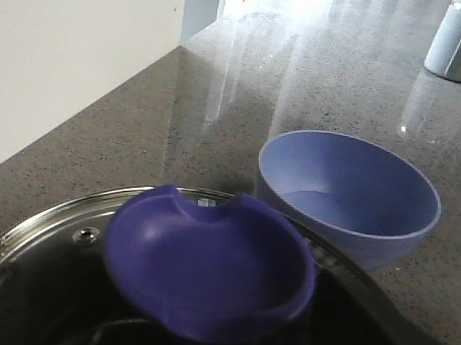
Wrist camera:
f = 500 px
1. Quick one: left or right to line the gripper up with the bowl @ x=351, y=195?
right
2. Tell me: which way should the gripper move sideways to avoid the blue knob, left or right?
left
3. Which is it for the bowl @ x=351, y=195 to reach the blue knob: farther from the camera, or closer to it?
closer
